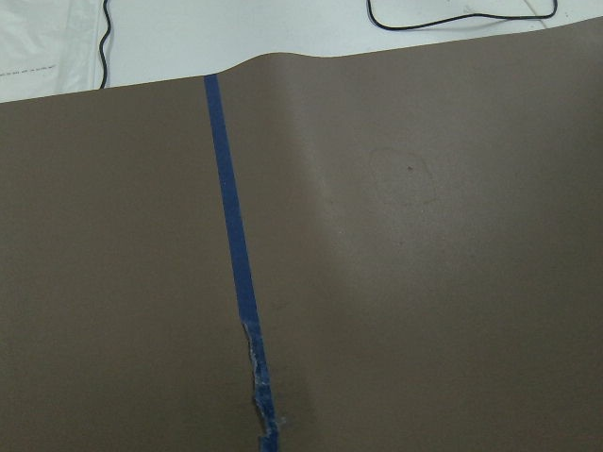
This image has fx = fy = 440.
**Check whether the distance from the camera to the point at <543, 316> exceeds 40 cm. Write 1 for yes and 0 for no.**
0

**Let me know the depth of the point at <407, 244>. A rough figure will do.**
27 cm.

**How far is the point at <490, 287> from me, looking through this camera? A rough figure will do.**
25 cm.

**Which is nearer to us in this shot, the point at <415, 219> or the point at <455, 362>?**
The point at <455, 362>.

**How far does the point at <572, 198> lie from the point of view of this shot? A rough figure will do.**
28 cm.

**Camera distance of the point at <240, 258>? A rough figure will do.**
26 cm.

